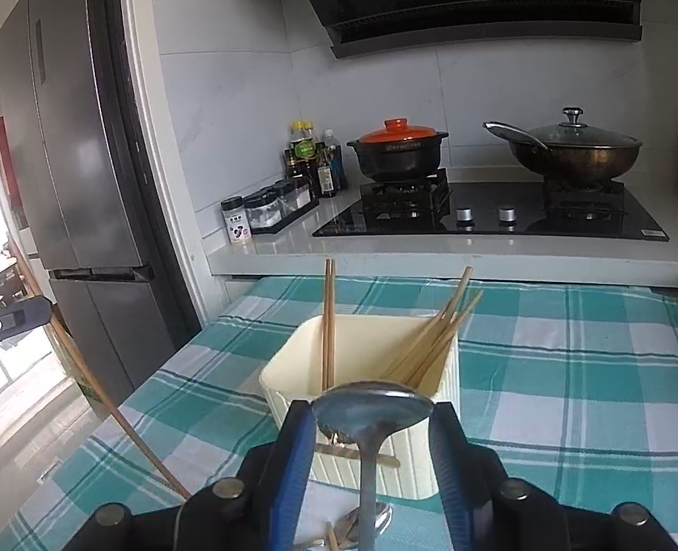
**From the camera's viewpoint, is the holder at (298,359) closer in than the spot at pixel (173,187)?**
Yes

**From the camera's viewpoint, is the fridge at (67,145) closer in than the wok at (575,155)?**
No

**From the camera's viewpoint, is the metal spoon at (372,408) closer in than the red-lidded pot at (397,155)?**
Yes

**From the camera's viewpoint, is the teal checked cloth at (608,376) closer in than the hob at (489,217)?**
Yes

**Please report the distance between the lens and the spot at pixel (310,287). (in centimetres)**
79.3 centimetres

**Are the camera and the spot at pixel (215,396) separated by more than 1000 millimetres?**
No

